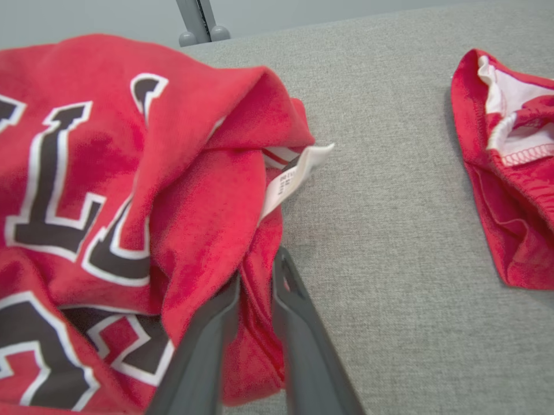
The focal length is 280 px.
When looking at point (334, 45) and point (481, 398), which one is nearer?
point (481, 398)

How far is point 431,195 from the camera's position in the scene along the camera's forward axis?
16.8 cm

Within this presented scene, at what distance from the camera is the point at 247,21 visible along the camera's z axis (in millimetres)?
585

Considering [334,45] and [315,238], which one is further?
[334,45]

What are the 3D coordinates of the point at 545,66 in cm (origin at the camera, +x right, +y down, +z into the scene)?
(19.8, -10.4, 22.5)

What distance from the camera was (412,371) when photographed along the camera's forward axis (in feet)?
0.392

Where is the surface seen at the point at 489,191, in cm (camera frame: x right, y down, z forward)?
(11.1, -0.8, 15.8)

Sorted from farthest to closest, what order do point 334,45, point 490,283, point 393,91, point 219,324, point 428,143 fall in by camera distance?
1. point 334,45
2. point 393,91
3. point 428,143
4. point 490,283
5. point 219,324

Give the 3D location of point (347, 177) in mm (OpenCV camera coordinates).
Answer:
(42, -18, 180)

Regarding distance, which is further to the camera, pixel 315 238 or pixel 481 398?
pixel 315 238

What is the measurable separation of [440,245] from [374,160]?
6.4 centimetres

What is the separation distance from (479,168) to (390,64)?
121 millimetres

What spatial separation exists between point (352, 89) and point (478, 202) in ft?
0.400

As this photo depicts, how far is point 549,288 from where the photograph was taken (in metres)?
0.133

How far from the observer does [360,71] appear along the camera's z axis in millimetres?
241

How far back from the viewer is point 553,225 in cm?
12.0

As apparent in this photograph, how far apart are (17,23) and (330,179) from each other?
30.95 inches

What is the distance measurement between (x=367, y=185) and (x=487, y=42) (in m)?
0.186

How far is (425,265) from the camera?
0.479 feet

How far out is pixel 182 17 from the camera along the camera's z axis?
0.580m

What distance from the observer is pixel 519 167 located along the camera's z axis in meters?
0.153

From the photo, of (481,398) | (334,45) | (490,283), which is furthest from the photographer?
(334,45)

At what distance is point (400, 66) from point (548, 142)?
0.125m
